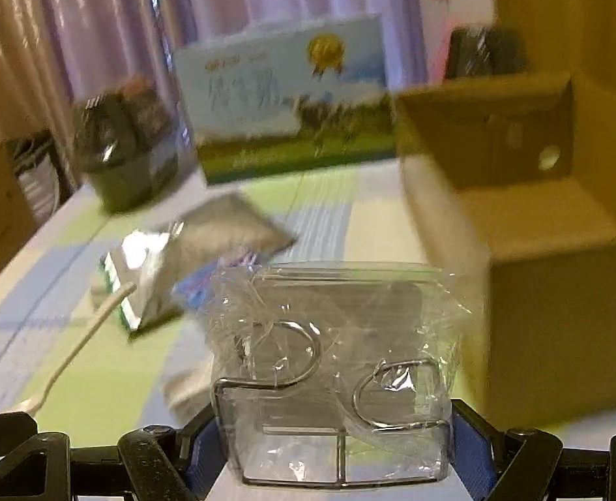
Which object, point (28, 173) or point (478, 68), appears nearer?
point (478, 68)

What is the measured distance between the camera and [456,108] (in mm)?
484

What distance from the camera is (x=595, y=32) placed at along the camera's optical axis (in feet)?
2.198

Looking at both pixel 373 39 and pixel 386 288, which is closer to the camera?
pixel 386 288

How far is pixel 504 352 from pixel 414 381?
13.9 centimetres

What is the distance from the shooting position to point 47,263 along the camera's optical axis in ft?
1.966

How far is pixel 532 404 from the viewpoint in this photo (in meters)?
0.247

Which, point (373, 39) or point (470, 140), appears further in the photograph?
point (373, 39)

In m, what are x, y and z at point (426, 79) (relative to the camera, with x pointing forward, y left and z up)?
(1.505, -0.380, 0.565)

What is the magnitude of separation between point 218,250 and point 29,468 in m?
0.394

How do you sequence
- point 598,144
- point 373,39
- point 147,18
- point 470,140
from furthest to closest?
point 147,18
point 373,39
point 470,140
point 598,144

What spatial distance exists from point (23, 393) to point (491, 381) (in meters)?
0.395

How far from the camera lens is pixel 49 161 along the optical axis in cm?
155.1

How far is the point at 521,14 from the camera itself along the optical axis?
2.213ft

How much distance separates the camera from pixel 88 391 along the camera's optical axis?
372mm

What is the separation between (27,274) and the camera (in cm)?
59.0

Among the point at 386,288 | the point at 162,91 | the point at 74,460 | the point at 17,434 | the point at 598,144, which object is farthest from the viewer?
the point at 162,91

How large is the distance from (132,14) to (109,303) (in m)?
1.348

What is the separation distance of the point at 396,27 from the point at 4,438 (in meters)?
1.531

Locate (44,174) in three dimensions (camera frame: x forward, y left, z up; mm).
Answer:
(1523, 926, 280)

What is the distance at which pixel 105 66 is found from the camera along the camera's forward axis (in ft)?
5.048

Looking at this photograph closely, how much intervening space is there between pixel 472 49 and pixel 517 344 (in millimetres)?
434

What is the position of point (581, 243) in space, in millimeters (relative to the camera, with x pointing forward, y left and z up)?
(196, -123, 5)
